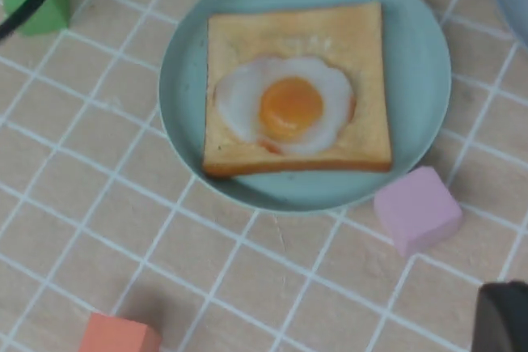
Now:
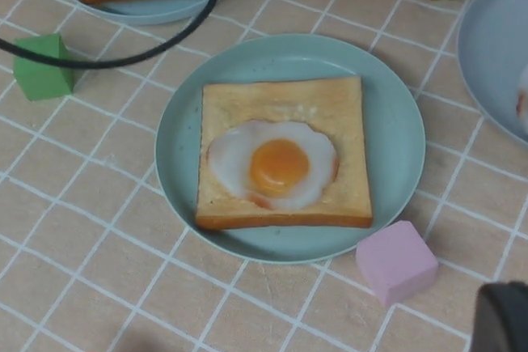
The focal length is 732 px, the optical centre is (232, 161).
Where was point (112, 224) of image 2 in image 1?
[117, 172]
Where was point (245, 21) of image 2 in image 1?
out of view
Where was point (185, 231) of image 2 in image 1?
[192, 178]
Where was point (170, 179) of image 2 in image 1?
[175, 122]
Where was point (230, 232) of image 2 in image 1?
[240, 179]
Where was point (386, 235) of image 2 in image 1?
[407, 184]
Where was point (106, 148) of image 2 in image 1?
[107, 89]
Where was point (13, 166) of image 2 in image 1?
[10, 109]
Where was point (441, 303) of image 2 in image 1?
[465, 253]
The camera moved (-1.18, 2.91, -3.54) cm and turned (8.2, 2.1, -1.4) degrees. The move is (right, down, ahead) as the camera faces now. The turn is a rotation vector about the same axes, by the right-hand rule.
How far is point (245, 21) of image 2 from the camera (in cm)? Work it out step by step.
Same point in image 1: out of view, so can't triangulate
Depth by eye ≈ 59.6 cm
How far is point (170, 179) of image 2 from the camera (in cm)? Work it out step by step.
Same point in image 1: (175, 122)
Lens distortion: small
Corrected for the turn = (175, 122) rotated by (-8.2, -2.1, 1.4) degrees = (147, 225)
Disparity in y = 225 − 179 = 46 px
Pixels from centre = 225 − 161 = 64 px
Depth = (focal length × move down − pixels from centre × move ahead) ÷ disparity = (732 × 2.91 − 64 × (-3.54)) ÷ 46 = (2130.12 − (-226.56)) ÷ 46 = 2356.68 ÷ 46 = 51.2 cm
